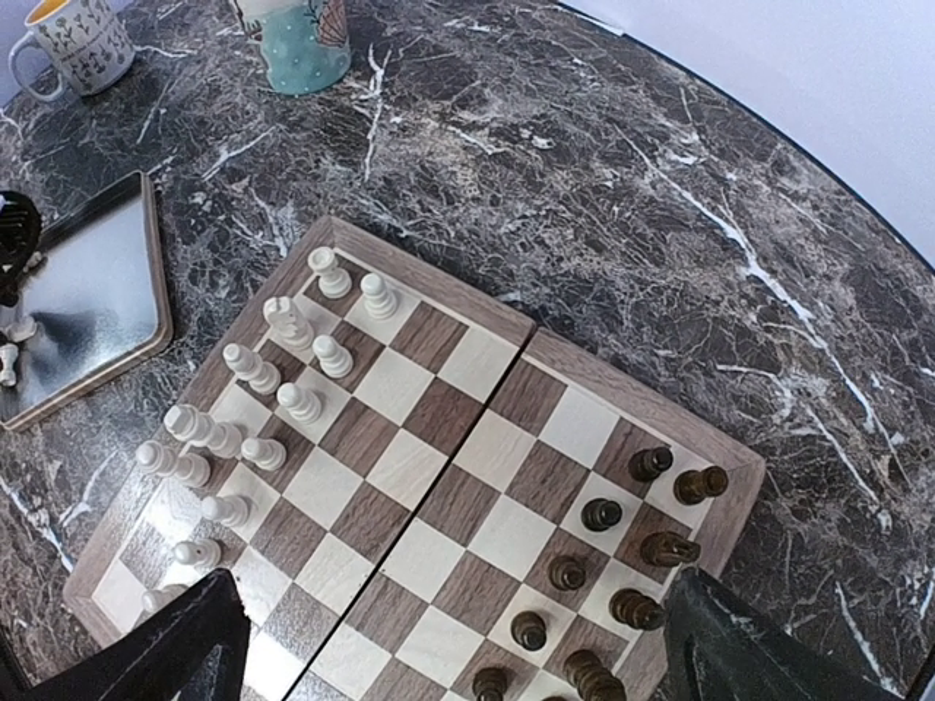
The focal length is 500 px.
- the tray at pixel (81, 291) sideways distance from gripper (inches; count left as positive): 11.3
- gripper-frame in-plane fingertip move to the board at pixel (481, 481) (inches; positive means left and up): [-0.5, -2.5]
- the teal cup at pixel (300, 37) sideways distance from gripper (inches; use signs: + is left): 4.6
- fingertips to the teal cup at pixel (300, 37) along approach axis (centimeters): 31.7
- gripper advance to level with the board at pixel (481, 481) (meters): 0.116
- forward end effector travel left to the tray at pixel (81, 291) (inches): 9.3
